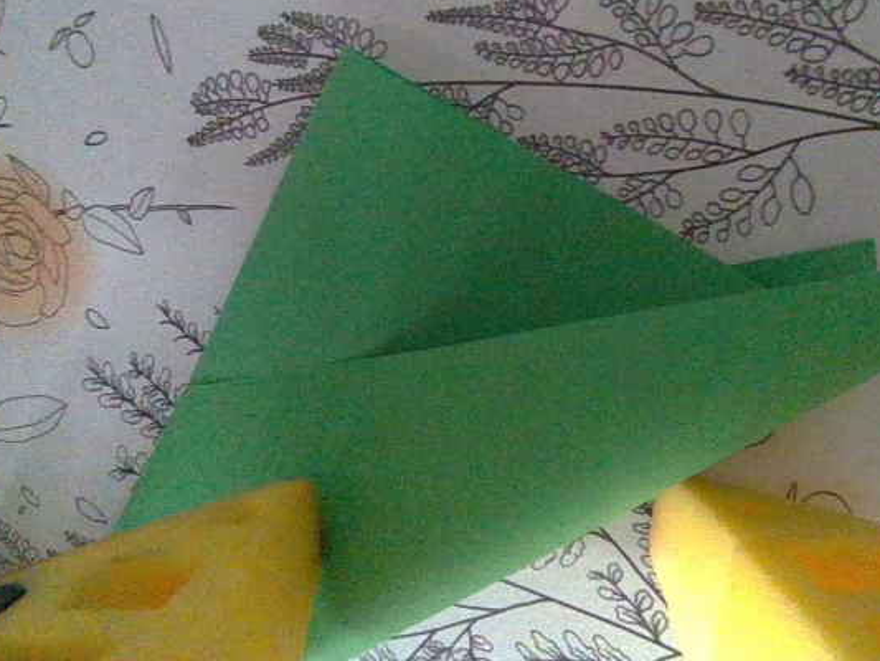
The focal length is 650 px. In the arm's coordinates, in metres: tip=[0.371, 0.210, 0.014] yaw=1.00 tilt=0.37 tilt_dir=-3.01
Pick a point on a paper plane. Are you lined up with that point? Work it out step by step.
Paper plane: at (497, 364)
Going straight down, the gripper lands at: (493, 509)
Offset right in the image ≈ 0.002 m
Offset up in the image ≈ 0.024 m
Image right, in the arm's axes = (cos(yaw), sin(yaw)) = (cos(1.00), sin(1.00)) = (0.540, 0.841)
Image up, in the arm's axes = (-sin(yaw), cos(yaw)) = (-0.841, 0.540)
Move = offset right × image right + offset up × image up = 0.002 × (0.540, 0.841) + 0.024 × (-0.841, 0.540) = (-0.019, 0.015) m
Goal = tip + move = (0.371, 0.210) + (-0.019, 0.015) = (0.352, 0.225) m
Distance to move = √((-0.019)² + 0.015²) = 0.024 m
Lined up (within 0.02 m)? 0.024 ≥ 0.02, so no
